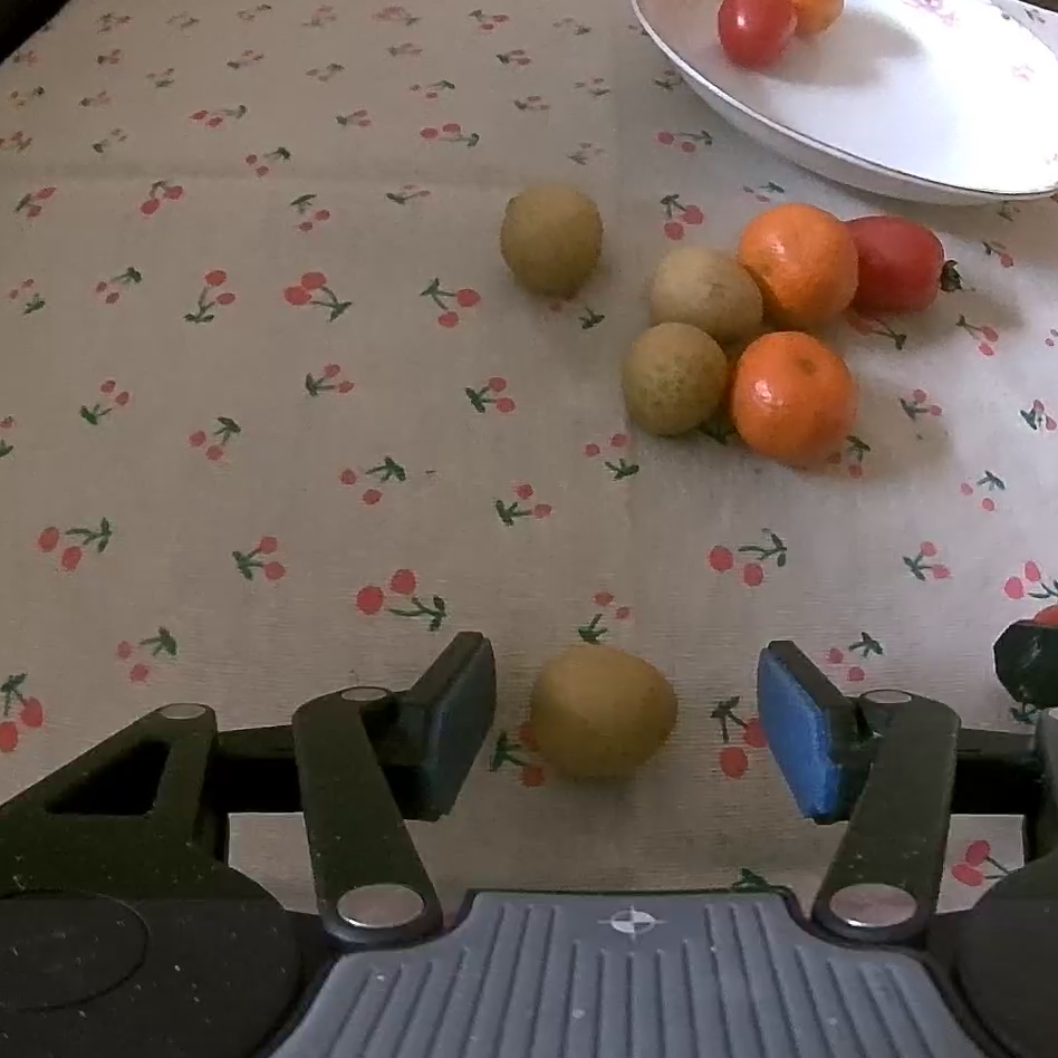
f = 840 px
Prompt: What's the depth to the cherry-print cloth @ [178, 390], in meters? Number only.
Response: 0.191

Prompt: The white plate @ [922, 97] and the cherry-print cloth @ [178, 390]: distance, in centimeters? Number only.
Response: 29.3

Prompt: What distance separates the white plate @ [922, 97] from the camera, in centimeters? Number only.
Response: 30.5

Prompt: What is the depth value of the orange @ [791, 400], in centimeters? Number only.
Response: 19.4

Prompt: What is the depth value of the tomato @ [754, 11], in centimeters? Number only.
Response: 27.4

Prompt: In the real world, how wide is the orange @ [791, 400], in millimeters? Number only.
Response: 31

